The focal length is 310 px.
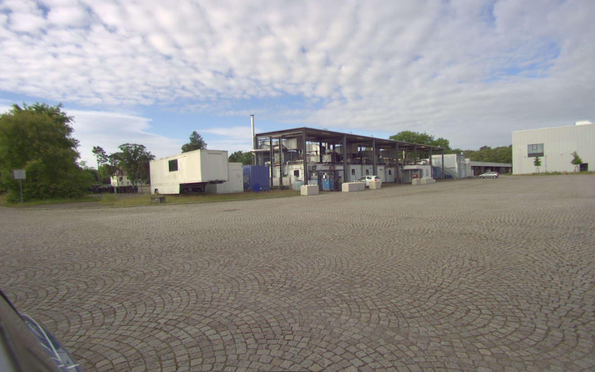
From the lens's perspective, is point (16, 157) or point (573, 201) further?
point (16, 157)

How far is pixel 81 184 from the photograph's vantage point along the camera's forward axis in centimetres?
3024

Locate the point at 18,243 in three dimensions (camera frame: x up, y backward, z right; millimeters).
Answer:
(-1517, -8298, -7364)

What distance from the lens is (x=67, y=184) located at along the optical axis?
2922 centimetres

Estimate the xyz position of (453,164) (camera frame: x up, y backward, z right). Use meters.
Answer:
(4.85, -73.64, 38.27)

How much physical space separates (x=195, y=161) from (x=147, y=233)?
1546cm

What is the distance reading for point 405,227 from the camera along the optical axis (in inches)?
337

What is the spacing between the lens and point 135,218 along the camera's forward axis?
1303 centimetres

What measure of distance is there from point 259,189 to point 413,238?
82.9ft

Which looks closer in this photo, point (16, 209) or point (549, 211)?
point (549, 211)

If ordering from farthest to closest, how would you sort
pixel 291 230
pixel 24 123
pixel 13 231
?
1. pixel 24 123
2. pixel 13 231
3. pixel 291 230

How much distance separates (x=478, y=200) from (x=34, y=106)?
41.3m

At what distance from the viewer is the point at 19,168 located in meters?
27.7

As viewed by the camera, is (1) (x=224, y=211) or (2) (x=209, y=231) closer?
(2) (x=209, y=231)

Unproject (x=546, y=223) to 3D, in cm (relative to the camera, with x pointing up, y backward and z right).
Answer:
(-95, -792, 650)

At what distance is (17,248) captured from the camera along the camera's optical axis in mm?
7566

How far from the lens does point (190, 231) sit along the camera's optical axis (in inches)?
366

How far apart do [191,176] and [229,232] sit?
55.9 feet

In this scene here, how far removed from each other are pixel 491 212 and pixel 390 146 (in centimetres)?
5378

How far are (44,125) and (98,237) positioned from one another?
2773cm

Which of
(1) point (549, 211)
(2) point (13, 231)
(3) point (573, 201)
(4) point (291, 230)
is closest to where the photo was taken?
(4) point (291, 230)

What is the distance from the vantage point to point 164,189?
28461mm

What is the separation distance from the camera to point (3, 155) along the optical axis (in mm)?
27073
